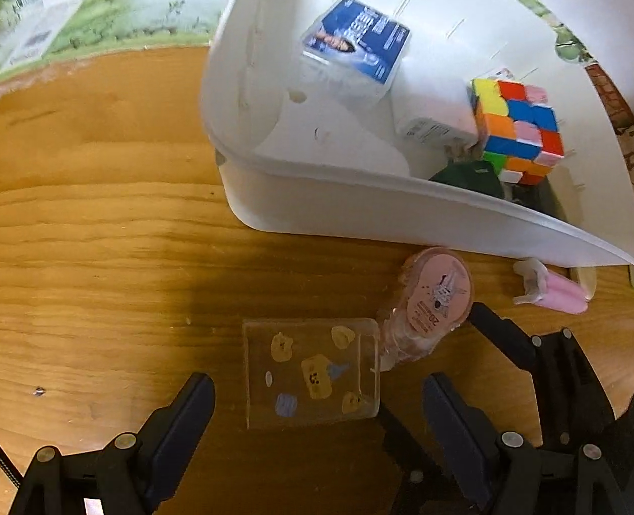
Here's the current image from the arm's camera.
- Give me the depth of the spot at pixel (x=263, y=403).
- 11.3 cm
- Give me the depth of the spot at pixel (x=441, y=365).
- 16.9 cm
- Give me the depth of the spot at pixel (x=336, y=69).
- 14.8 cm
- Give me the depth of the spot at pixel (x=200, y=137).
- 15.5 cm
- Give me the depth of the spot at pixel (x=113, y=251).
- 13.2 cm
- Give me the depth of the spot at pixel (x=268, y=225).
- 13.7 cm
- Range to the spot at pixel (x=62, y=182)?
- 12.9 cm
